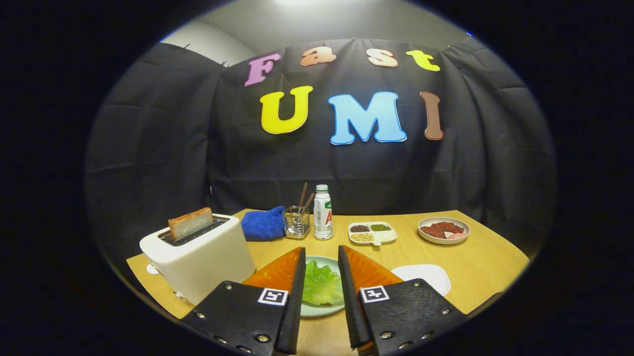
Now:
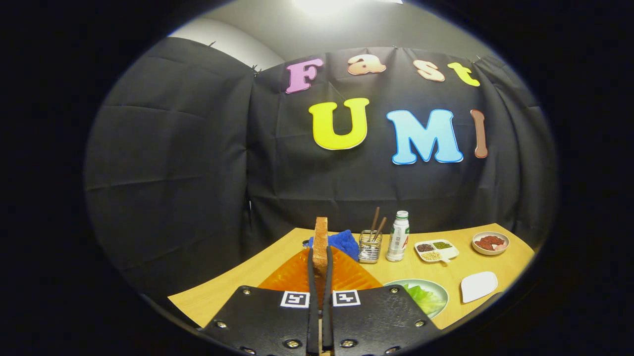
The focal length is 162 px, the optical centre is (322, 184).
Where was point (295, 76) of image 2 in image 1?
[254, 71]
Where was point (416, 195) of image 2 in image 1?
[355, 175]
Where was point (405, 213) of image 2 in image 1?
[324, 186]
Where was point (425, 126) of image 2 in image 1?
[365, 108]
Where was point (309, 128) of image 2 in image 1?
[258, 115]
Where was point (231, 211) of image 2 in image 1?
[193, 195]
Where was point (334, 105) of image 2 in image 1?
[281, 93]
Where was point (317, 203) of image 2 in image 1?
[263, 184]
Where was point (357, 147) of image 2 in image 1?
[298, 130]
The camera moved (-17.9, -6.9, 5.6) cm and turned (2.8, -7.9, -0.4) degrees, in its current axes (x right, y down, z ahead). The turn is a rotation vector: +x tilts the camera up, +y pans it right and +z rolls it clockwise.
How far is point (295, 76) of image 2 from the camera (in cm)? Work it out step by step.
Match in image 1: (254, 71)
Lens distortion: too large to triangulate
Depth ≈ 84.0 cm
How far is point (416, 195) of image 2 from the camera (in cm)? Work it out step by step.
Match in image 1: (355, 175)
Lens distortion: too large to triangulate
Depth ≈ 65.2 cm
